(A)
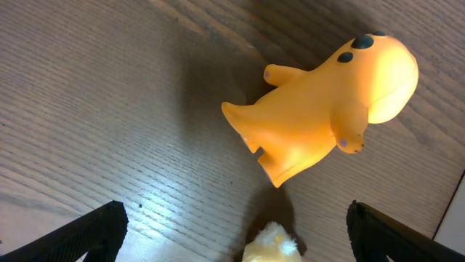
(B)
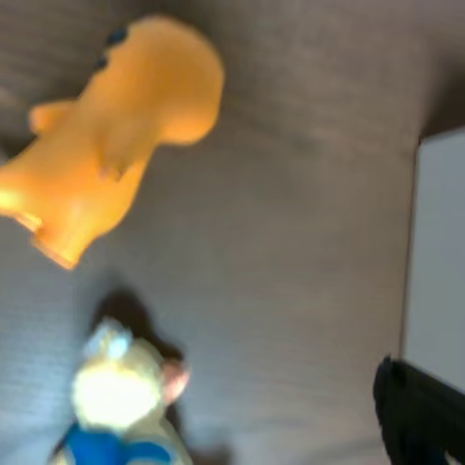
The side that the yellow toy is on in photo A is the right.
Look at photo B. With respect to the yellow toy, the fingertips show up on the right side of the frame.
